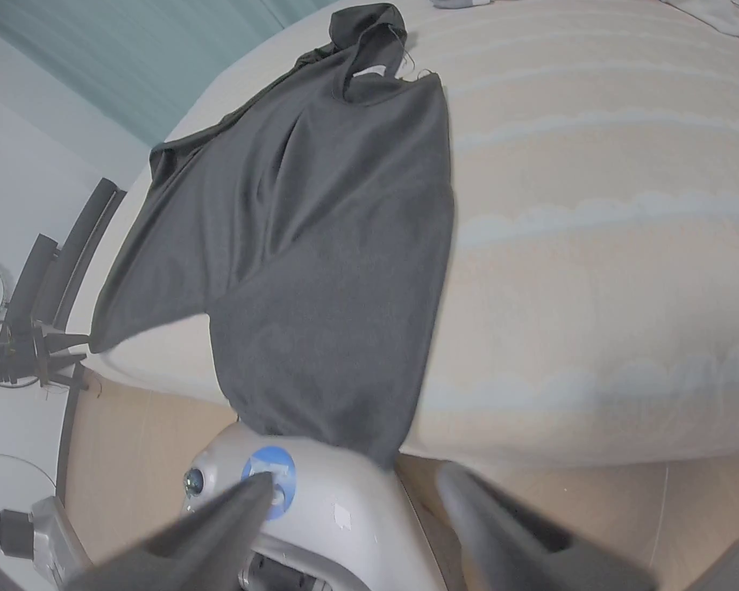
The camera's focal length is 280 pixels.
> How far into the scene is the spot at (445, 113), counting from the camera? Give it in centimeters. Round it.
That's 18 centimeters.
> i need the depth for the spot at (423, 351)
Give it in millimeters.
Close to 120 millimeters.
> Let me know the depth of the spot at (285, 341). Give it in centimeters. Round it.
I'd estimate 15 centimeters.
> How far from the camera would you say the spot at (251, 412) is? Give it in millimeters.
161 millimeters or so.
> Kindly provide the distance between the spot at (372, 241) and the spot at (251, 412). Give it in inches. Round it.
Roughly 5 inches.
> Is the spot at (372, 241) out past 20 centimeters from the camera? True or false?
false
